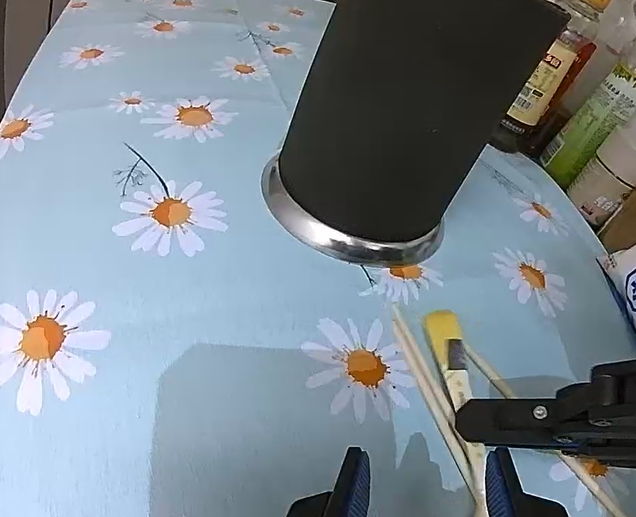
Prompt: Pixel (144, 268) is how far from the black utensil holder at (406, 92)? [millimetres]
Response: 144 millimeters

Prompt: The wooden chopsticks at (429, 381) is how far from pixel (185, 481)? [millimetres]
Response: 121 millimeters

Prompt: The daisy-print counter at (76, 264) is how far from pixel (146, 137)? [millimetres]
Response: 117 millimeters

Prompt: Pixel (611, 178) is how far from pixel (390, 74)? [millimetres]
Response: 268 millimeters

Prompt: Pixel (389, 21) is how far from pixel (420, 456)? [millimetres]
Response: 188 millimeters

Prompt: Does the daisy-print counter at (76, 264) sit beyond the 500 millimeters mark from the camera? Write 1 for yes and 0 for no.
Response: 0

